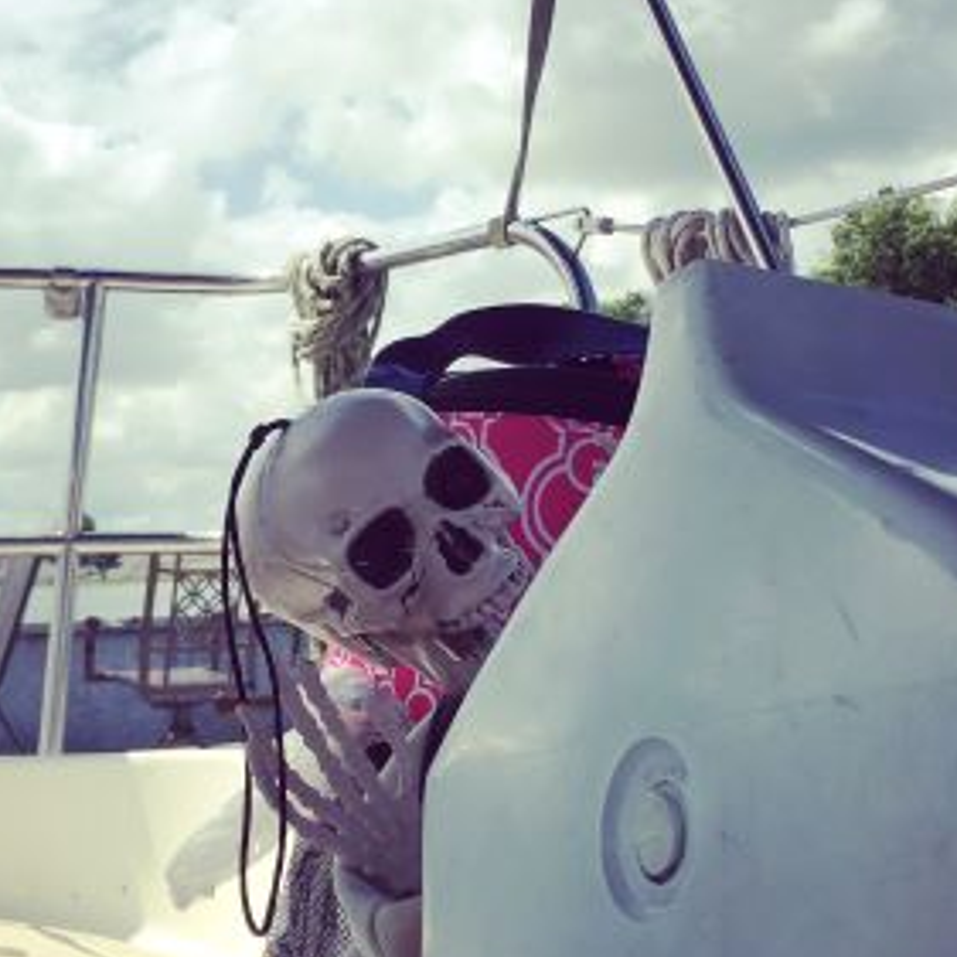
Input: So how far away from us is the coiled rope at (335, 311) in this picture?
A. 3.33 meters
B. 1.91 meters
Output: A. 3.33 meters
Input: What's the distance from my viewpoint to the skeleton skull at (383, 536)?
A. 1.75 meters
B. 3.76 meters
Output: A. 1.75 meters
